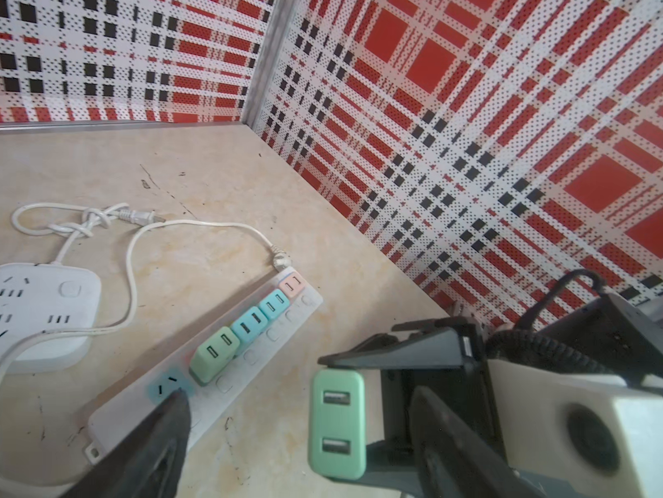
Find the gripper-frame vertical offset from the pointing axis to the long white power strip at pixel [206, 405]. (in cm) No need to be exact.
Down by 17 cm.

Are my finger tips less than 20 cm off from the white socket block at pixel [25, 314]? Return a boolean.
False

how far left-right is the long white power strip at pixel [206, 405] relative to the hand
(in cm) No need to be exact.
Left by 9 cm.

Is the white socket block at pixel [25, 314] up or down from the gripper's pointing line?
Down.

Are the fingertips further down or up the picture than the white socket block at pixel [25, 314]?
Down.

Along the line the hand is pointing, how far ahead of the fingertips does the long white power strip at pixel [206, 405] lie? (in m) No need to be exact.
~0.12 m.

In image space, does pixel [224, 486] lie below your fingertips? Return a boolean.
True.

